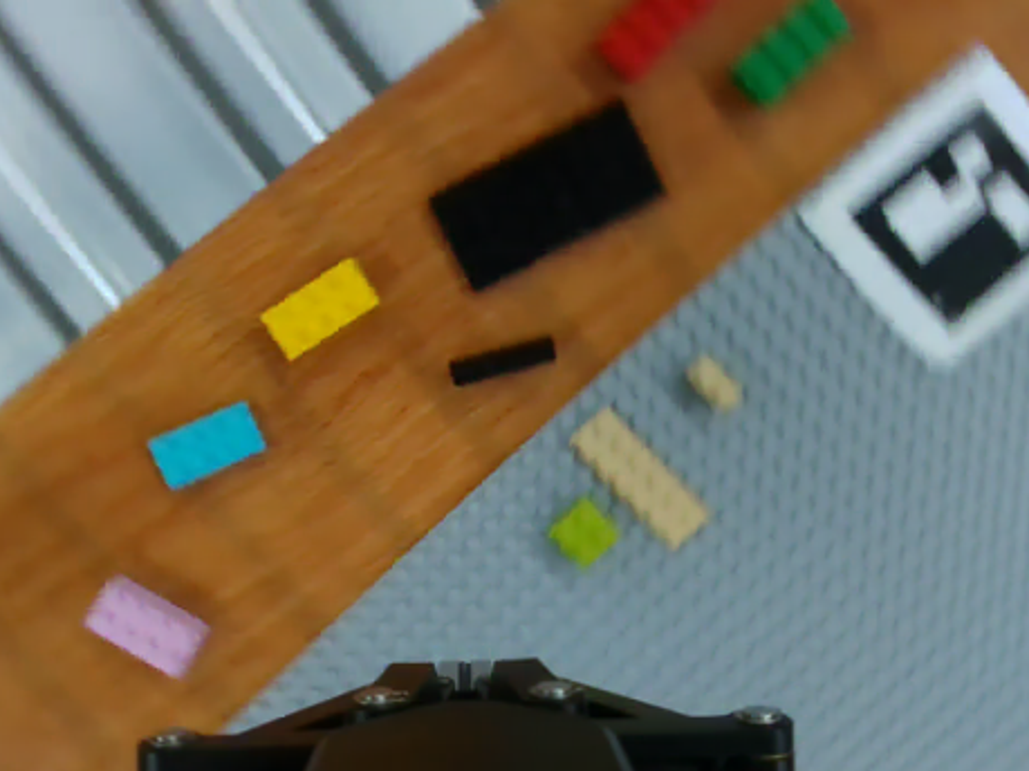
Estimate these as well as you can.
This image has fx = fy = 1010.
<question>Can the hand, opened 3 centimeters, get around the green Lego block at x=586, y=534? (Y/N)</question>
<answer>Y</answer>
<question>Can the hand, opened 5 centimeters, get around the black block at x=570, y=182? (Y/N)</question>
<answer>Y</answer>
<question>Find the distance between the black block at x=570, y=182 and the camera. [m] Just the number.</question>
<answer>0.297</answer>
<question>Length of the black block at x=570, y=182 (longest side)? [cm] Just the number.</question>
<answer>6.3</answer>
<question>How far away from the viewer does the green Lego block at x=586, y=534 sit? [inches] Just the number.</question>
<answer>12.1</answer>
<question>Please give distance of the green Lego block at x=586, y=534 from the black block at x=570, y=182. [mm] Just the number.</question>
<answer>105</answer>
